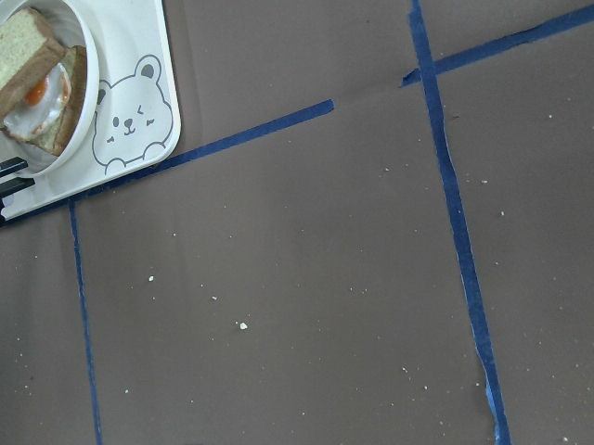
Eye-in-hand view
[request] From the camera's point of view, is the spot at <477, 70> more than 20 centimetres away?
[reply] Yes.
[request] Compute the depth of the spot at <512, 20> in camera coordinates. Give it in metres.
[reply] 0.275 metres.
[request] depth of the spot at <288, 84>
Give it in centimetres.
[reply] 35.2 centimetres.
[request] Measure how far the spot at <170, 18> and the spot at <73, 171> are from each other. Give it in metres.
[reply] 0.197 metres.
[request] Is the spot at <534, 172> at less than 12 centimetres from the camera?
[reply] No.
